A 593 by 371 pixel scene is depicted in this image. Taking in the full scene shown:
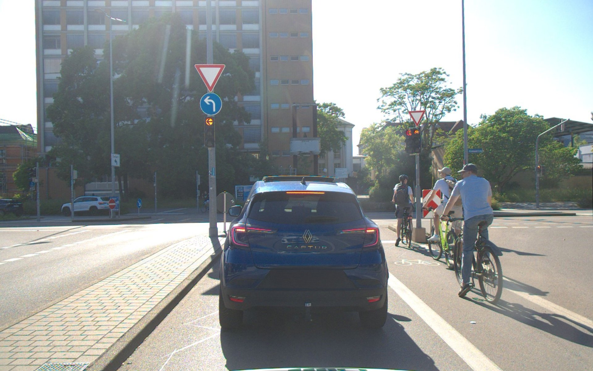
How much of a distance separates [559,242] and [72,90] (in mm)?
50361

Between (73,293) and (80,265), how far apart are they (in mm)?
3675

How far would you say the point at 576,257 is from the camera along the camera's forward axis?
418 inches

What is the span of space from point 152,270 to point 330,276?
14.2 ft

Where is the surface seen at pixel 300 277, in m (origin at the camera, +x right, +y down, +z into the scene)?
(-0.01, 0.88, 4.87)

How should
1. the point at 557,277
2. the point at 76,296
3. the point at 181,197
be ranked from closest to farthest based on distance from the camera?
1. the point at 76,296
2. the point at 557,277
3. the point at 181,197

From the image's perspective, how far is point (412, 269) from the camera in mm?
9252

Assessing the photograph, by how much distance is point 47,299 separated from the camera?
268 inches

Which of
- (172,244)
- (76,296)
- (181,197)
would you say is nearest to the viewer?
(76,296)

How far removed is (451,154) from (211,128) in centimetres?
2516

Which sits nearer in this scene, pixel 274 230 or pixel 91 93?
pixel 274 230

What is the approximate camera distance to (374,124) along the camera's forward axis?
72167mm

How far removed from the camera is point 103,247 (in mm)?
13077

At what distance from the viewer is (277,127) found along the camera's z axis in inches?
3135

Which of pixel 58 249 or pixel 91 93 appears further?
pixel 91 93

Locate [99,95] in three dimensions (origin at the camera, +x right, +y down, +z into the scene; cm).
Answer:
(-1988, -821, 4921)

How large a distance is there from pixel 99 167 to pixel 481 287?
5222 centimetres

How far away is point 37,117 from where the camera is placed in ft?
254

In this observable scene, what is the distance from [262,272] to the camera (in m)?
4.81

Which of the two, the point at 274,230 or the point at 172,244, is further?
the point at 172,244

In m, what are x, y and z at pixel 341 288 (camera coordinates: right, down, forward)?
(0.39, 0.98, 4.82)

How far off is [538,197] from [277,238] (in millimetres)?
38133

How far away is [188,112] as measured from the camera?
165ft
